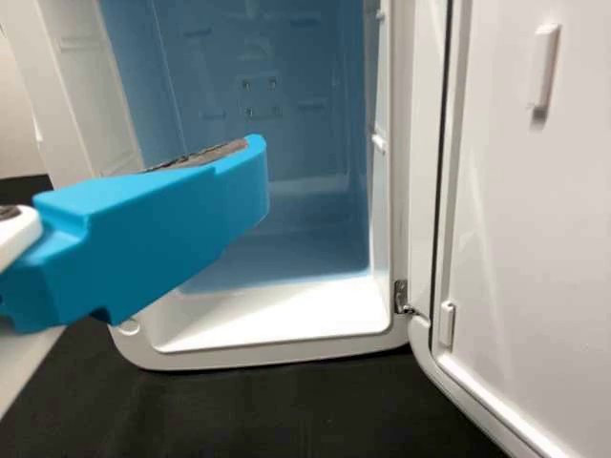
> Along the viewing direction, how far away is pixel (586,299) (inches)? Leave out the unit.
8.0
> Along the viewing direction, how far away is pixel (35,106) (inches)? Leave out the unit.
10.8
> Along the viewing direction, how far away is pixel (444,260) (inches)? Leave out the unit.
11.3
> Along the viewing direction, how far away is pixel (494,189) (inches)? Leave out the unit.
9.4
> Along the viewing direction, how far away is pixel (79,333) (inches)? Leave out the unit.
18.0
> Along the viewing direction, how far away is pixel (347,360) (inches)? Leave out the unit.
14.9
